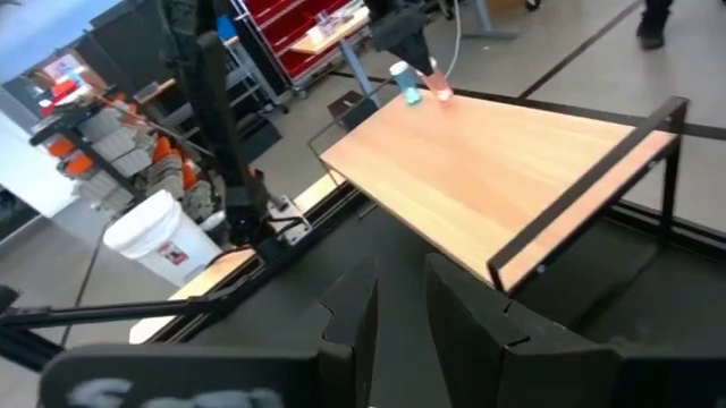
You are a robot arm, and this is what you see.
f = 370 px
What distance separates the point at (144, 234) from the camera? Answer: 2136 millimetres
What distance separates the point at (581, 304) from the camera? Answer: 378 millimetres
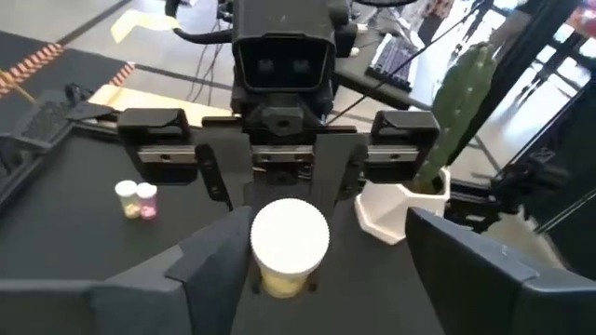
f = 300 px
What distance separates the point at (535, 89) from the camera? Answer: 3769 millimetres
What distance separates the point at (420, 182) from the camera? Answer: 521 millimetres
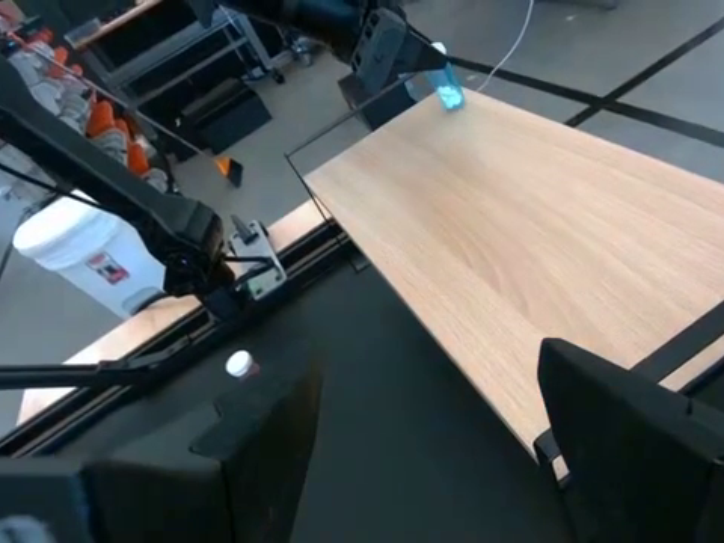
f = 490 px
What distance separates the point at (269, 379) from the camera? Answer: 83 millimetres
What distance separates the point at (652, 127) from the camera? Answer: 1885 millimetres
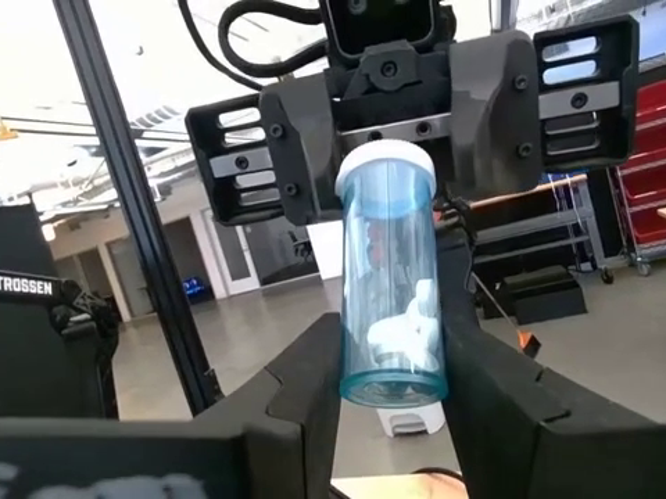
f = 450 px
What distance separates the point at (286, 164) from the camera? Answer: 189 millimetres
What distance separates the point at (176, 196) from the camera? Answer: 4888 millimetres
